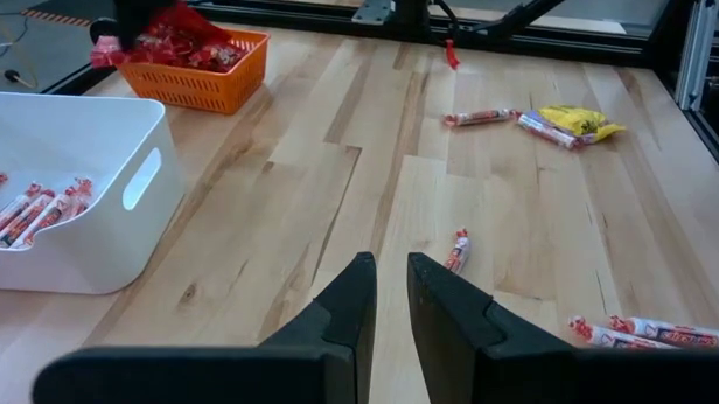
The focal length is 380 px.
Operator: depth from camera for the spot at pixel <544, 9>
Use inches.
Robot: 20.5 inches
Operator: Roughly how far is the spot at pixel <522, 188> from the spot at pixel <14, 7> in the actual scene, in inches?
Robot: 166.1 inches
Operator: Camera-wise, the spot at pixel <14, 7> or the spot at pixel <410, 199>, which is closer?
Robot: The spot at pixel <410, 199>
